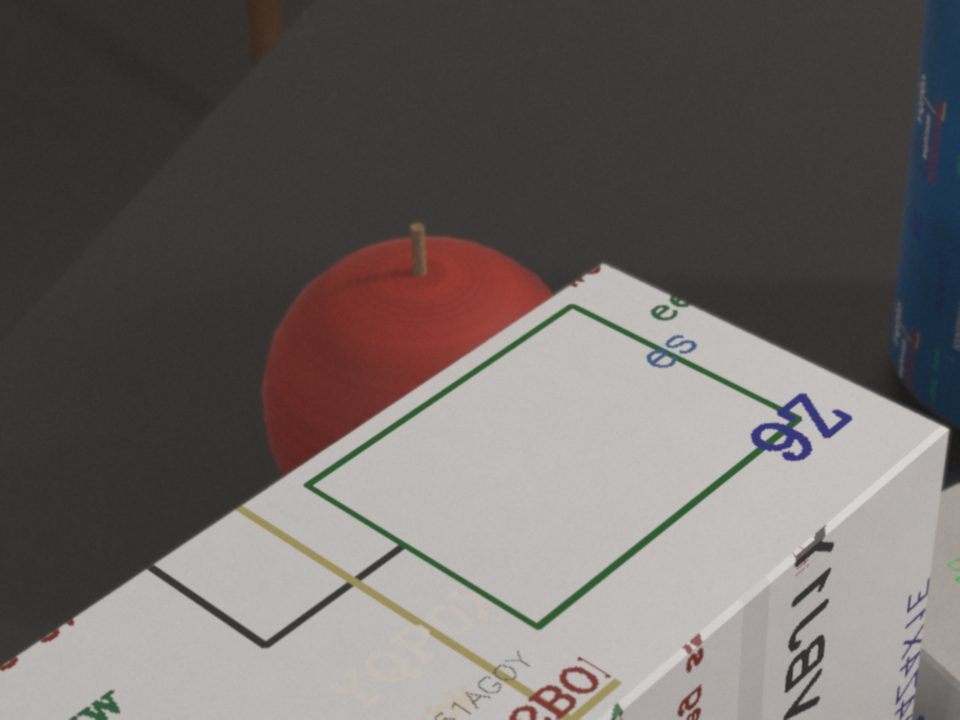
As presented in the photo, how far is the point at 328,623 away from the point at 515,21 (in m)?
0.354

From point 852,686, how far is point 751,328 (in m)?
0.181

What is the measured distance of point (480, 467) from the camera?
0.966 ft

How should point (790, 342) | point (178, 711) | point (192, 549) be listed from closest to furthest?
point (178, 711)
point (192, 549)
point (790, 342)

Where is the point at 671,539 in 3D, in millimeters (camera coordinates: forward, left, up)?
(282, -25, -23)

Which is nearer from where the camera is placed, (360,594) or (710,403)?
(360,594)

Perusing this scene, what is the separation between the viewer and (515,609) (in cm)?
27.2

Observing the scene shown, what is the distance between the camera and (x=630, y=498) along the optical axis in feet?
0.946

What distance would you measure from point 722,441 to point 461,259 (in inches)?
4.68

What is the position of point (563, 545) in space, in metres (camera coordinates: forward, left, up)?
(0.281, -0.011, -0.024)

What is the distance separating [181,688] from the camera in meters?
0.263

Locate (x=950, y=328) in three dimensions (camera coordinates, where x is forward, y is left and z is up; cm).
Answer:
(43.5, -9.5, 0.6)

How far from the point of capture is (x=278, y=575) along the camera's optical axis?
27.8 centimetres

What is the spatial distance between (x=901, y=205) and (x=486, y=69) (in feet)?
0.402

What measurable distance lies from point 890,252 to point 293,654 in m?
0.273

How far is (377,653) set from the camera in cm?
26.7

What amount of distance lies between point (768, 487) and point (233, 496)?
177 millimetres

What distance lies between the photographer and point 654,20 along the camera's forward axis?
1.962ft

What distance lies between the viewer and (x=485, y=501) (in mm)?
289

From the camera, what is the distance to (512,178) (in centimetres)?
53.5

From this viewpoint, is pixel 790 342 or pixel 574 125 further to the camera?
pixel 574 125

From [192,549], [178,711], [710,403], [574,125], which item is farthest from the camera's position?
[574,125]
